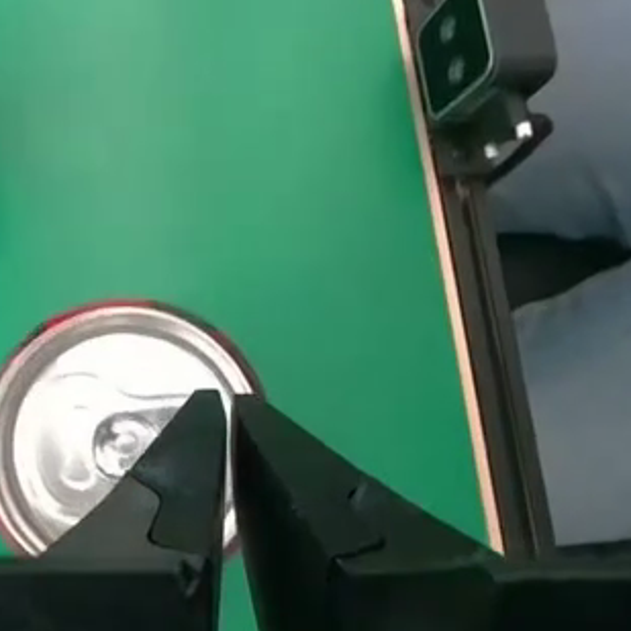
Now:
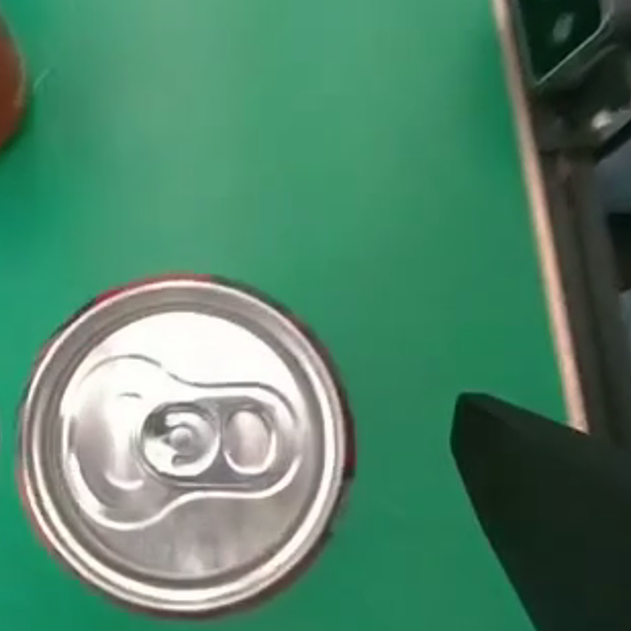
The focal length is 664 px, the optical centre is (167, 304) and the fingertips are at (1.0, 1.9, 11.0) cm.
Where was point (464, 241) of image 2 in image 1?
[376, 259]
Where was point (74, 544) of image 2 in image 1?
[34, 538]
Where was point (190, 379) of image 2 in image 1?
[133, 392]
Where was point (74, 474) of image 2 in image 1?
[34, 479]
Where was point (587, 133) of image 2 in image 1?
[479, 162]
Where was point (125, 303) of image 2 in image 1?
[72, 328]
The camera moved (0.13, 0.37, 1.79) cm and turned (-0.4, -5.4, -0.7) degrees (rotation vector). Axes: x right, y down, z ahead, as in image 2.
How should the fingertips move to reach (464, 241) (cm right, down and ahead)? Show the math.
Same point in image 1: (376, 259)
Lens distortion: small, but the point shifts too little to triangulate reliably
Depth by eye ≈ 23.9 cm
Right of the camera = (x − centre x) × depth / focal length = (464 − 167) × 23.9 / 664 = 10.7 cm
Down from the camera = (y − centre y) × depth / focal length = (241 − 304) × 23.9 / 664 = -2.3 cm
Offset = (right, down, depth) − fingertips = (10.7, -2.3, 23.9) − (1.0, 1.9, 11.0) = (9.7, -4.2, 12.9) cm
If I closed now, would that point be between the fingertips? no
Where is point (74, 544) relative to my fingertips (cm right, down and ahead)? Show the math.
Same point in image 1: (34, 538)
Lens distortion: small
Corrected for the turn = (34, 538) rotated by (0.4, 5.4, 0.7) degrees = (96, 528)
Parallax in x = 96 − 74 = 22 px
Pixels from centre = 96 − 167 = -71 px
Depth = (focal length × move right − pixels from centre × move ahead) / parallax = (664 × 0.13 − (-71) × 1.79) / 22 = (86.32 − (-127.09)) / 22 = 213.41 / 22 = 9.7 cm
Right of the camera = (x − centre x) × depth / focal length = (74 − 167) × 9.7 / 664 = -1.4 cm
Down from the camera = (y − centre y) × depth / focal length = (544 − 304) × 9.7 / 664 = 3.5 cm
Offset = (right, down, depth) − fingertips = (-1.4, 3.5, 9.7) − (1.0, 1.9, 11.0) = (-2.4, 1.6, -1.3) cm
If I closed now, would that point be between the fingertips? maybe
